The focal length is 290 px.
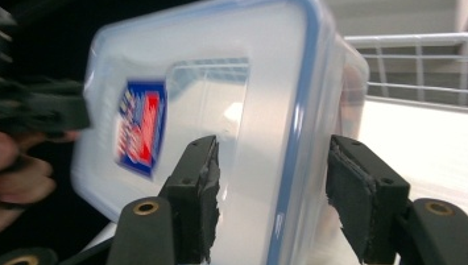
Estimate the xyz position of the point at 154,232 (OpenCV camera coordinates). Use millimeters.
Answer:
(-16, 20, 58)

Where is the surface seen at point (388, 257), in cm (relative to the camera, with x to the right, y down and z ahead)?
(3.9, 3.2, 6.9)

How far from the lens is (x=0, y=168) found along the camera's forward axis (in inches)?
8.96

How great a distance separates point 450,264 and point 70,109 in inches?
8.43

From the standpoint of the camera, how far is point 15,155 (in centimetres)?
24.9

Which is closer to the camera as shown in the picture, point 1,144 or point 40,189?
point 1,144

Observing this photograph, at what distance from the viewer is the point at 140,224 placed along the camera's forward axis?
61 mm

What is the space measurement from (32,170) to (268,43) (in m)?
0.25

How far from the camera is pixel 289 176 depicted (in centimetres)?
9.3

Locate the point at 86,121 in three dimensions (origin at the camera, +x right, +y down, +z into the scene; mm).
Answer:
(-103, -7, 207)

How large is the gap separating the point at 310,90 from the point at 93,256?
75 millimetres

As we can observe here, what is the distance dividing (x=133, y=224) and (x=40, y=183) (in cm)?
25.3

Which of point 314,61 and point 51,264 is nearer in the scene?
point 51,264

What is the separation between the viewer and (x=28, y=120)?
0.21 metres

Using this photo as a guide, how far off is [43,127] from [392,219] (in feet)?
0.72

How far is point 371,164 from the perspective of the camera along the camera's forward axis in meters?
0.07

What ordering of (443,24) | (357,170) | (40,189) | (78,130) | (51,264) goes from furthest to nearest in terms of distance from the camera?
(443,24), (40,189), (78,130), (357,170), (51,264)

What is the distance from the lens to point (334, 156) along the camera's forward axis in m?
0.09

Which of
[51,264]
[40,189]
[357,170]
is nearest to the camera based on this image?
[51,264]

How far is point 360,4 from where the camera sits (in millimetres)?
1587

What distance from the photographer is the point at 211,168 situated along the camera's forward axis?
0.09m

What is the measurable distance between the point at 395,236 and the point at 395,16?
1.80 meters

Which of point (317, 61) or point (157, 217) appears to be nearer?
point (157, 217)
